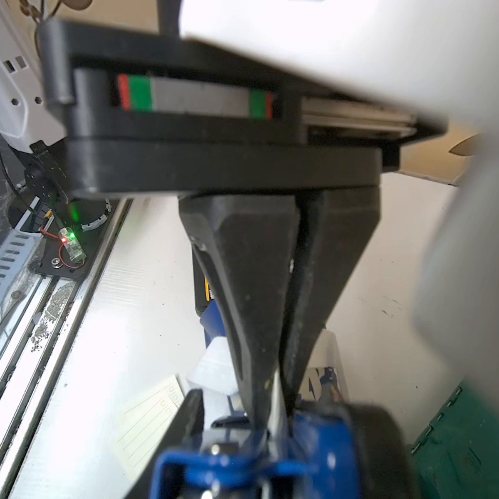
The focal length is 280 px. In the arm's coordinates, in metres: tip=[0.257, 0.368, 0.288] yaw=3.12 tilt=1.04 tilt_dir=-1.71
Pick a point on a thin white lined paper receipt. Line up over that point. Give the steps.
Thin white lined paper receipt: pixel (144, 420)
Where the gripper would land: (208, 424)
Gap right in the picture: about -0.074 m
Gap up in the picture: about 0.002 m
Picture right, in the arm's axes = (cos(yaw), sin(yaw)) = (cos(3.12), sin(3.12)) = (-1.000, 0.022)
Picture up, in the arm's axes = (-sin(yaw), cos(yaw)) = (-0.022, -1.000)
Move = gap right * picture right + gap up * picture up = -0.074 * (-1.000, 0.022) + 0.002 * (-0.022, -1.000) = (0.074, -0.004) m
Goal = tip + move = (0.257, 0.368) + (0.074, -0.004) = (0.331, 0.364) m
Length of the move = sqrt(0.074^2 + (-0.004)^2) = 0.074 m
Lined up before moving (within 0.02 m)? 0.074 >= 0.02, so no
